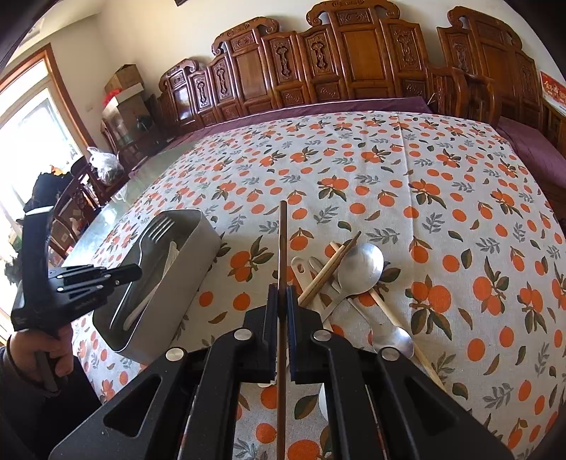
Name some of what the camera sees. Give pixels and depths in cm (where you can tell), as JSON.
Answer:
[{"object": "purple cloth", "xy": [371, 104], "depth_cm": 82.8}, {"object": "window", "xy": [21, 141]}, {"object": "dark wooden chopstick", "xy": [283, 240]}, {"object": "red sign", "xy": [552, 92]}]

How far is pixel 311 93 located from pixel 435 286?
124.3 cm

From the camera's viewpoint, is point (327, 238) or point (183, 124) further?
point (183, 124)

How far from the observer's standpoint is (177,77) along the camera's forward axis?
1.28 meters

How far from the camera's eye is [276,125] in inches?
23.08

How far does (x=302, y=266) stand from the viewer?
232 mm

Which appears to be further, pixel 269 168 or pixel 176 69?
pixel 176 69

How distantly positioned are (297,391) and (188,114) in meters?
1.95

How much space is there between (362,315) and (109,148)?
2.39 metres

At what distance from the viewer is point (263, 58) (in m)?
1.00

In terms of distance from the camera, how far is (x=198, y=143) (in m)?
0.73

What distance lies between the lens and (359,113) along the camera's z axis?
1.620 ft

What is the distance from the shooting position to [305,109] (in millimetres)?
993

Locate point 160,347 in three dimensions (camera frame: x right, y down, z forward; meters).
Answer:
(-0.135, 0.121, 0.194)

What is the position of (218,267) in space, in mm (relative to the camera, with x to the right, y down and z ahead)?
(-80, 36, 268)

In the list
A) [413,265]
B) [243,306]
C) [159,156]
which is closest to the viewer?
[413,265]

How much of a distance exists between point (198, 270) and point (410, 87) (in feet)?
4.06

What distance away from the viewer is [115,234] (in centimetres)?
46.7
